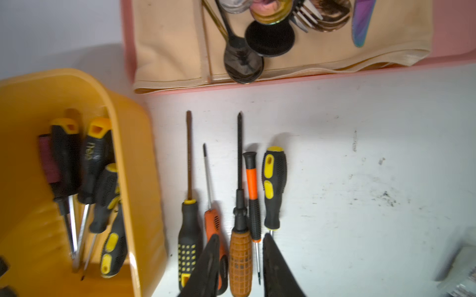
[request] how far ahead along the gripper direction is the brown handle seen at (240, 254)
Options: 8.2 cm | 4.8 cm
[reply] 4.8 cm
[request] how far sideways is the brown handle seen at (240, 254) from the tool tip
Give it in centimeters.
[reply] 0.2 cm right
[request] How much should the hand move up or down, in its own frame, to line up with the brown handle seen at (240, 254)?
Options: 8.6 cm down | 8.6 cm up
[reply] 8.6 cm down
